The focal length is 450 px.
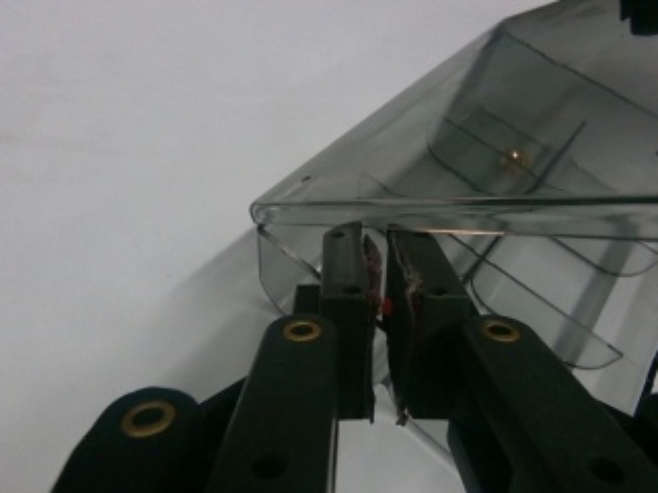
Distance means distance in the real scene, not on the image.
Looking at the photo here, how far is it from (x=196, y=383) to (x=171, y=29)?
219 millimetres

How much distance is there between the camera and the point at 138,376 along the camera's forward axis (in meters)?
0.155

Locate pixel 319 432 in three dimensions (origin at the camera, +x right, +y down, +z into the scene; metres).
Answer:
(-0.001, 0.023, 0.054)

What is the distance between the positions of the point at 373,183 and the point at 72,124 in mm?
149

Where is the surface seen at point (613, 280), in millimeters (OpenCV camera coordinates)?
(132, 16, 204)

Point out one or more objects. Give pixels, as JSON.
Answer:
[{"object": "raised lid", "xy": [515, 206]}]

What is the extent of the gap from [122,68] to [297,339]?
0.765 feet

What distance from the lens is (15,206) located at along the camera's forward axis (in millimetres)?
187

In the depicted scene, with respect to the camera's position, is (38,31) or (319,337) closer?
(319,337)

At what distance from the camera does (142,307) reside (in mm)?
169

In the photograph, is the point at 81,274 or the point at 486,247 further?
the point at 486,247

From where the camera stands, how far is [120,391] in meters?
0.151

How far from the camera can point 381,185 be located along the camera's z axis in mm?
217

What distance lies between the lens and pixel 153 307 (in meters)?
0.170

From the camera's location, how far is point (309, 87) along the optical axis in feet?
0.842

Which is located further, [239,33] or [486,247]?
[239,33]

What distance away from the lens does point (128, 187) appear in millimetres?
200
